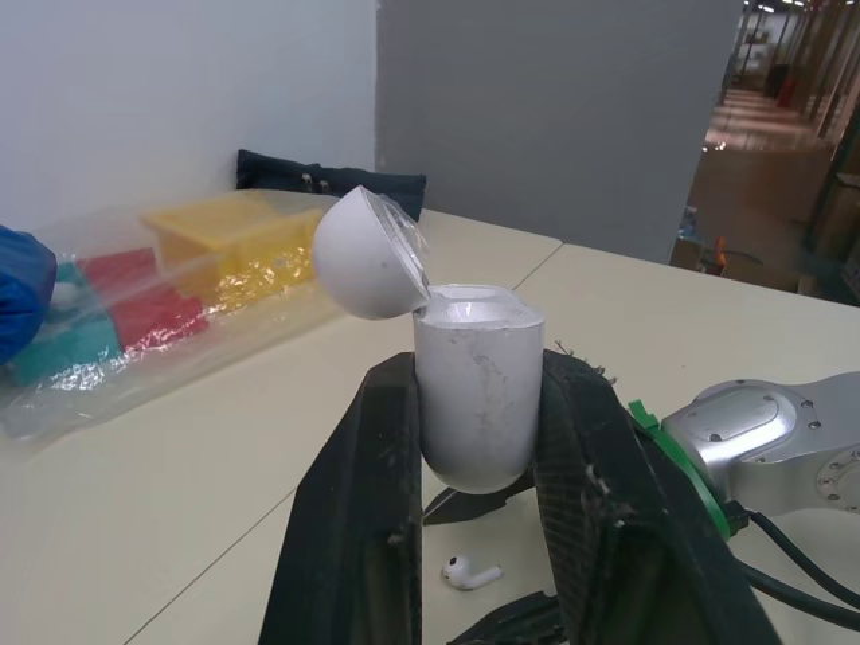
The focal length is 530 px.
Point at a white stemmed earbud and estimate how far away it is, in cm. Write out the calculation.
Location: (458, 574)
Opposite edges: (444, 567), (492, 581)
Size in pixels = √((492 − 444)² + (581 − 567)²) = 50 px
Actual size ≈ 2.6 cm
Depth = focal length × actual size ÷ size in pixels = 530 × 2.6 ÷ 50 = 27.6 cm
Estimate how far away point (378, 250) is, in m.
0.08
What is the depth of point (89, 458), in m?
0.34
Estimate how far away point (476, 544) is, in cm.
29.3
